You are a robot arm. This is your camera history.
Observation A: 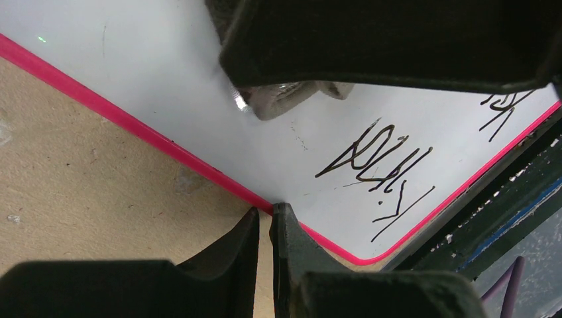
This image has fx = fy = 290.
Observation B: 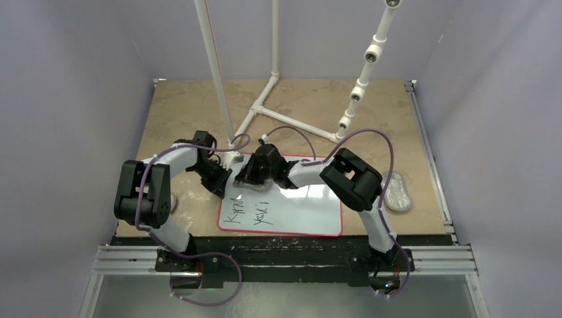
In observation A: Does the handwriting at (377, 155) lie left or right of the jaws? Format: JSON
{"value": "right"}
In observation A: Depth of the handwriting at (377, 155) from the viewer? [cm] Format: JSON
{"value_cm": 15.7}
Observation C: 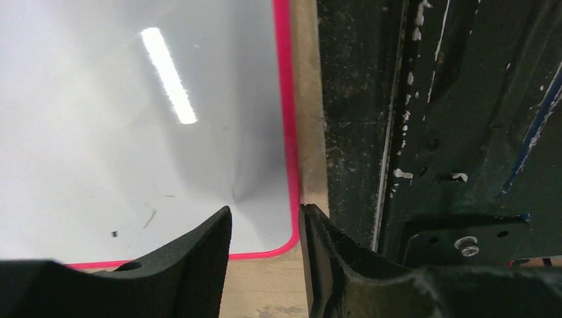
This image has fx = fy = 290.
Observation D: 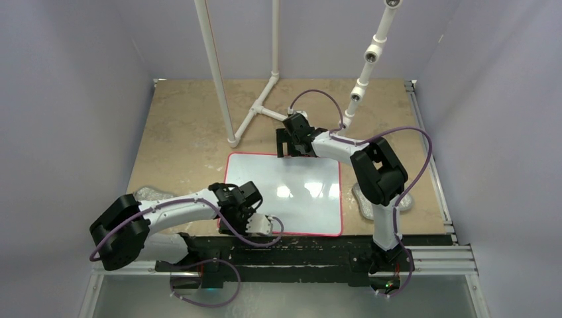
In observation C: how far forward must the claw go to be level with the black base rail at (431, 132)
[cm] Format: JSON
{"value_cm": 1.6}
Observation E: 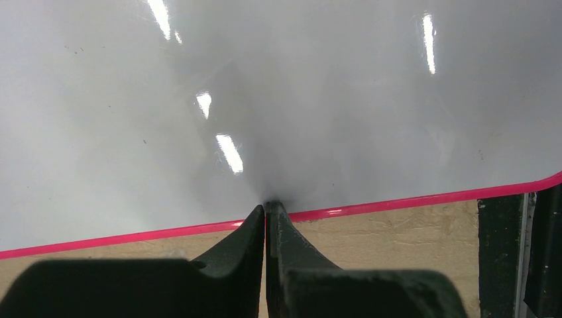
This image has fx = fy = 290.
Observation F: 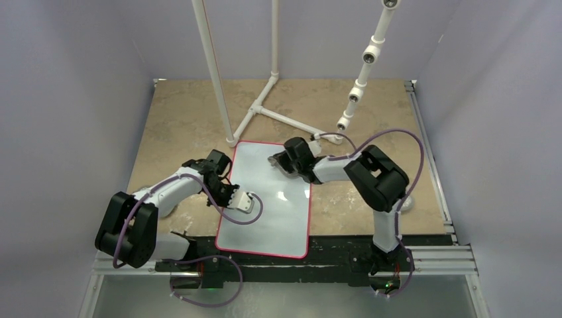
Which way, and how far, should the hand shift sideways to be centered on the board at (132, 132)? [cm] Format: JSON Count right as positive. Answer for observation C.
{"right_cm": -6.0}
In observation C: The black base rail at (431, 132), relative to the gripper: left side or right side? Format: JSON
{"value": "right"}
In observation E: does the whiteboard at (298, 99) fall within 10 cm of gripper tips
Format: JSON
{"value": true}
